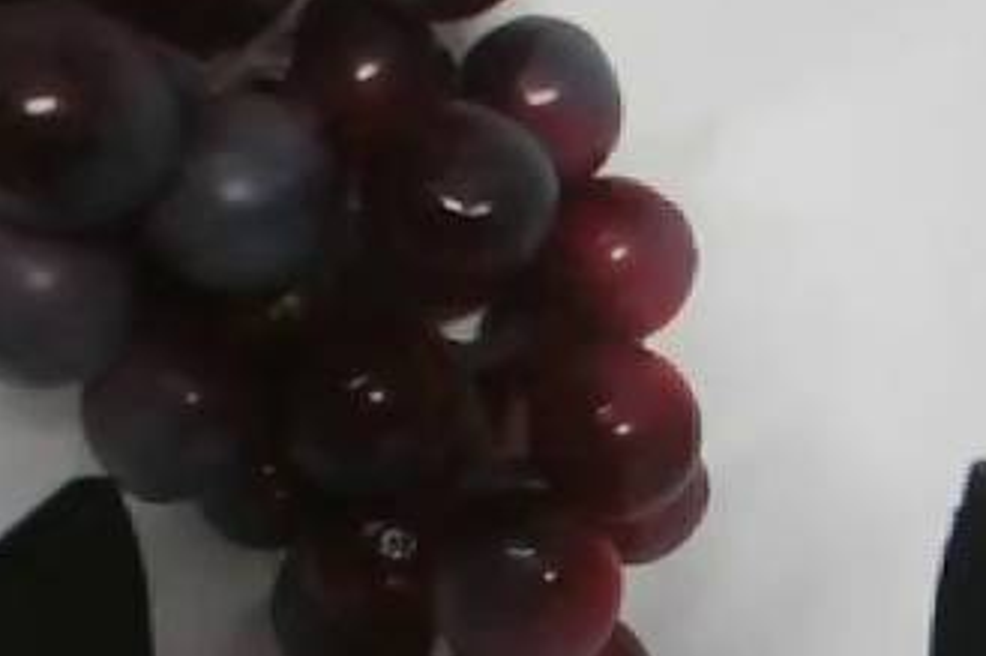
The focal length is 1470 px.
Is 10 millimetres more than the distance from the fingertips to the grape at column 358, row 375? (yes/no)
No.
